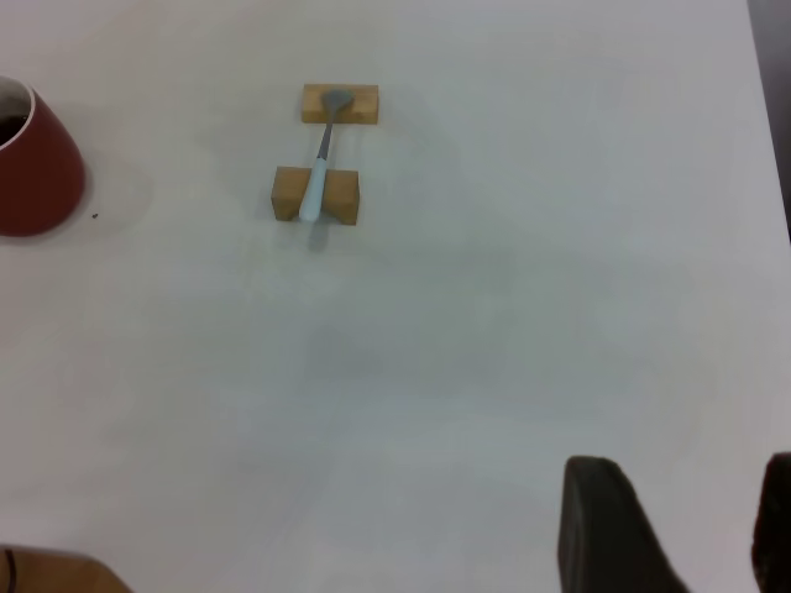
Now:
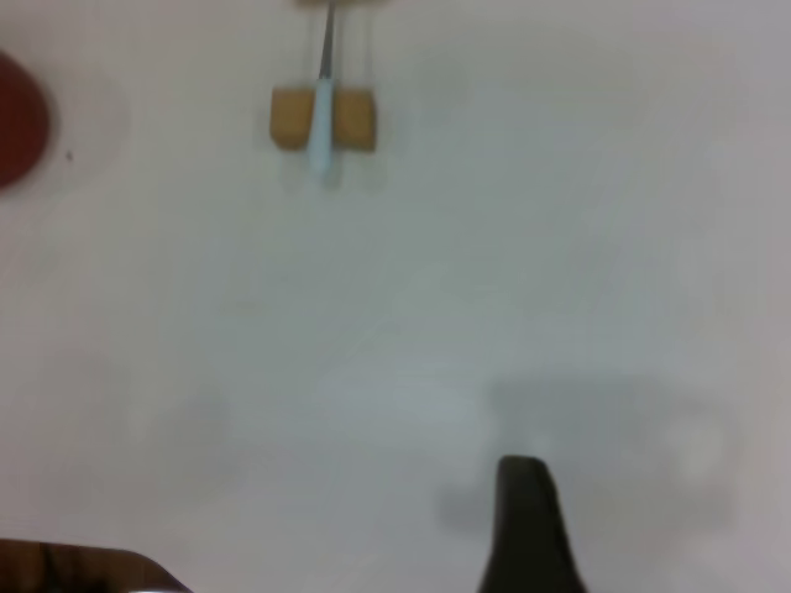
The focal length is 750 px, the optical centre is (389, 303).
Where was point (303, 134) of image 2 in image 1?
[298, 198]
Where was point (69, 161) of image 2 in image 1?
[94, 220]
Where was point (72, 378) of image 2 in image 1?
[60, 391]
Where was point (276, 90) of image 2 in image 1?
[279, 168]
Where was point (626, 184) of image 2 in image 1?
[564, 258]
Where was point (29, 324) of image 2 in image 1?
[30, 344]
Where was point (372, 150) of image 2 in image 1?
[354, 224]
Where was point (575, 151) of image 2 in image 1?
[522, 233]
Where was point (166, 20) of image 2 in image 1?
[194, 128]
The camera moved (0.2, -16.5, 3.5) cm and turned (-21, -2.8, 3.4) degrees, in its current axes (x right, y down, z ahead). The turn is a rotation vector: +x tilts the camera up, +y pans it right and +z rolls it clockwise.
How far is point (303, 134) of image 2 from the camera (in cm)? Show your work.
Same point in image 1: (298, 198)
Lens distortion: small
With the camera's turn undone = (298, 198) rotated by (21, 2.8, -3.4) degrees = (310, -105)
Disparity in y = -105 - 134 = -239 px
Pixels from centre = -105 - 303 = -408 px
Depth = (focal length * move down - pixels from centre * move ahead) / disparity = (750 * (-16.5) - (-408) * 3.5) / (-239) = (-12375 - (-1428)) / (-239) = -10947 / (-239) = 45.8 cm
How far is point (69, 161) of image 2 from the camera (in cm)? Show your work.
Same point in image 1: (94, 220)
Lens distortion: small
With the camera's turn undone = (94, 220) rotated by (21, 2.8, -3.4) degrees = (92, -60)
Disparity in y = -60 - 161 = -221 px
Pixels from centre = -60 - 303 = -363 px
Depth = (focal length * move down - pixels from centre * move ahead) / disparity = (750 * (-16.5) - (-363) * 3.5) / (-221) = (-12375 - (-1270.5)) / (-221) = -11104.5 / (-221) = 50.2 cm
